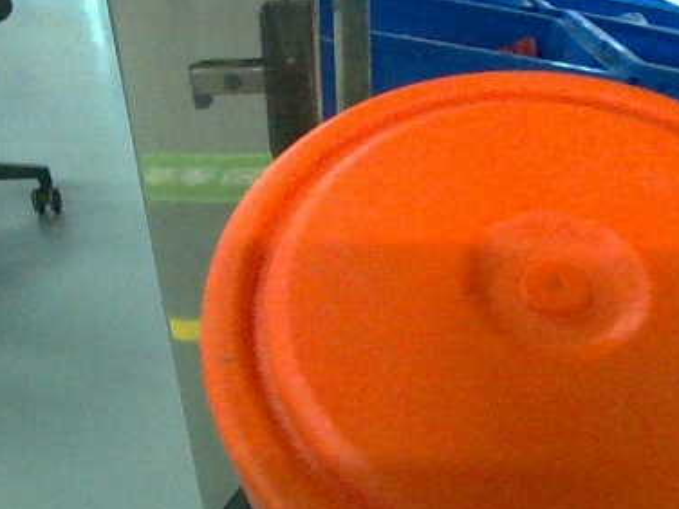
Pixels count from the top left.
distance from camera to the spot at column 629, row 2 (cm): 145.1
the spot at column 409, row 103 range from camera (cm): 6.4
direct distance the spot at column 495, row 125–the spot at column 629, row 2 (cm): 158.2
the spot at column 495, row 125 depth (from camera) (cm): 6.2
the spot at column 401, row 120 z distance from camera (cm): 6.4
